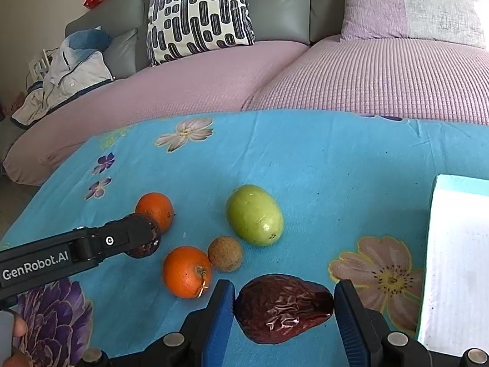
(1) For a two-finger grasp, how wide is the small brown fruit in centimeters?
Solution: 2.5 cm
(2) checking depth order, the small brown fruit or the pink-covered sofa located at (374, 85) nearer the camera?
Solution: the small brown fruit
